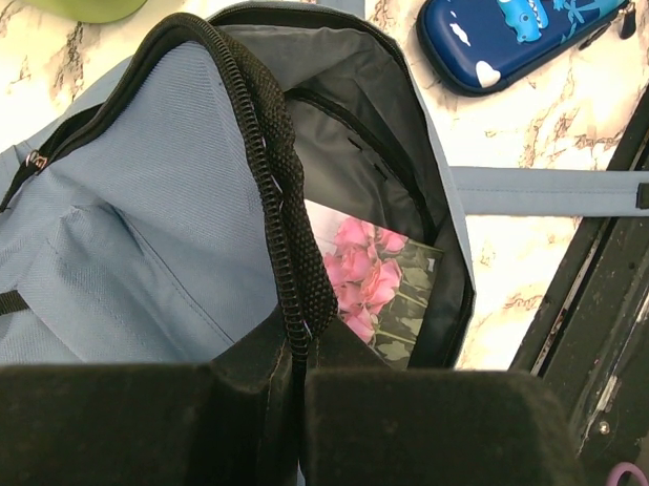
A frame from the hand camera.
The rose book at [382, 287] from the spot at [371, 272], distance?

I get 0.013 m.

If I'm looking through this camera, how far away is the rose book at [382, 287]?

0.278 m, roughly.

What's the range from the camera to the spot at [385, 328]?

Depth: 0.278 m.

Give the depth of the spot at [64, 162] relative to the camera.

It's roughly 0.237 m from the lens.

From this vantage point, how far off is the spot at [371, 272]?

About 0.278 m from the camera.

